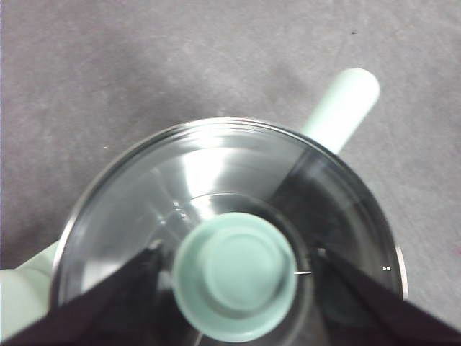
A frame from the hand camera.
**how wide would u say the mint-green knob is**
About 0.047 m

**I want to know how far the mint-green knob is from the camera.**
About 0.113 m

